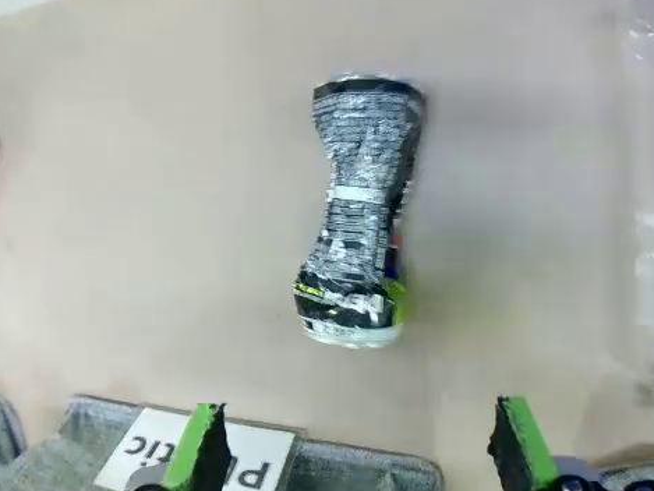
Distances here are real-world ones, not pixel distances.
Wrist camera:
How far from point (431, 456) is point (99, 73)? 0.334 metres
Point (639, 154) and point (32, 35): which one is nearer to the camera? point (639, 154)
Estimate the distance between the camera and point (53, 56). 0.318 metres
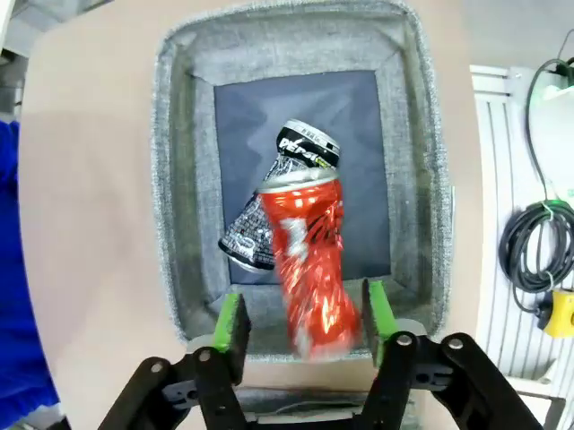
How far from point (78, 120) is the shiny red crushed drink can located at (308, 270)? 0.347 metres
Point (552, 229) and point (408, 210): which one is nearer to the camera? point (408, 210)
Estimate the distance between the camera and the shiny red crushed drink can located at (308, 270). 0.193 metres
